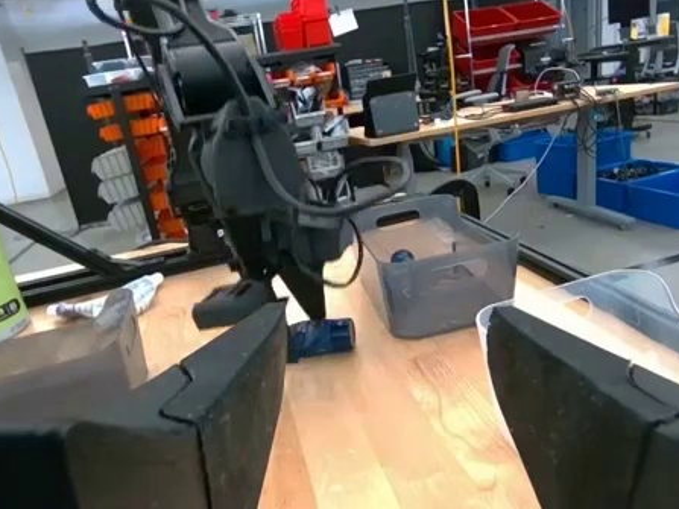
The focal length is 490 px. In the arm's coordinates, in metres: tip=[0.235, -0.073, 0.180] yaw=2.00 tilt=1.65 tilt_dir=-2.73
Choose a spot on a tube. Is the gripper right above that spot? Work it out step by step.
Tube: at (322, 339)
Going straight down, the gripper lands: below the picture
Offset right in the picture ~ -0.049 m
Offset up in the picture ~ 0.320 m
Picture right, in the arm's axes = (cos(yaw), sin(yaw)) = (cos(2.00), sin(2.00)) = (-0.416, 0.909)
Picture up, in the arm's axes = (-sin(yaw), cos(yaw)) = (-0.909, -0.416)
Move = offset right * picture right + offset up * picture up = -0.049 * (-0.416, 0.909) + 0.320 * (-0.909, -0.416) = (-0.270, -0.178) m
New position = tip + move = (0.235, -0.073) + (-0.270, -0.178) = (-0.035, -0.251) m
Length of the move = sqrt((-0.270)**2 + (-0.178)**2) = 0.323 m
Lined up (within 0.02 m)? 0.323 >= 0.02, so no
